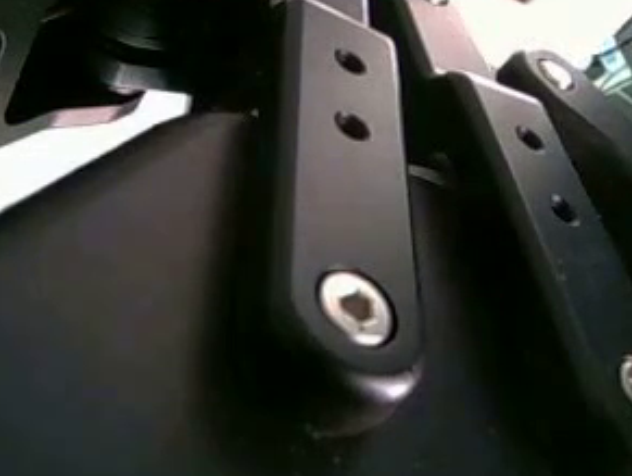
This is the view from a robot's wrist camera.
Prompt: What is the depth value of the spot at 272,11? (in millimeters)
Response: 106 millimeters

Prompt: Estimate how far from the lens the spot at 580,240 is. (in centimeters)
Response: 9.4 centimeters

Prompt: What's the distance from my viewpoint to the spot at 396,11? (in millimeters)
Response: 126 millimeters

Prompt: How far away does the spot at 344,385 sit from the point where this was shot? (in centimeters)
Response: 6.9 centimeters

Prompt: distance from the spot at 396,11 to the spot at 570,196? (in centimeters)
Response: 4.2 centimeters

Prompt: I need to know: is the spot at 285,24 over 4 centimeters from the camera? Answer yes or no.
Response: yes

